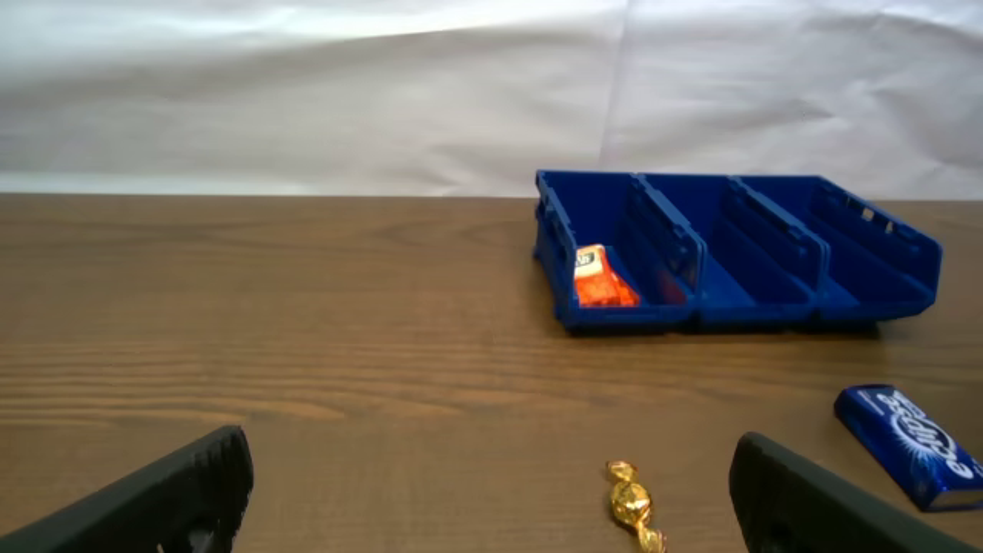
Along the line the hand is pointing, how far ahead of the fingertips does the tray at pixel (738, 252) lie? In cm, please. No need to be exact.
36 cm
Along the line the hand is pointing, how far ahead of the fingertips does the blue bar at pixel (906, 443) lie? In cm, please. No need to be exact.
16 cm
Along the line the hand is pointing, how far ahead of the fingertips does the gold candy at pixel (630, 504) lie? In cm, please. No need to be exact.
11 cm
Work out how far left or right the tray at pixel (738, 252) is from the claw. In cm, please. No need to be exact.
21 cm right
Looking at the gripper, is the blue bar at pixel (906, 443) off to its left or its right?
right
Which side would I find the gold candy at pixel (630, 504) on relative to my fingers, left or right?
right
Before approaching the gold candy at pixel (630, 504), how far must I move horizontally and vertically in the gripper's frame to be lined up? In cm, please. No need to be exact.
7 cm right; 15 cm down
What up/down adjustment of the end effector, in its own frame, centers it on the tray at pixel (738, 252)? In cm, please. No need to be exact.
11 cm down
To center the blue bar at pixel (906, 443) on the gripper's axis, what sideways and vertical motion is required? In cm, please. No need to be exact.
24 cm right; 14 cm down
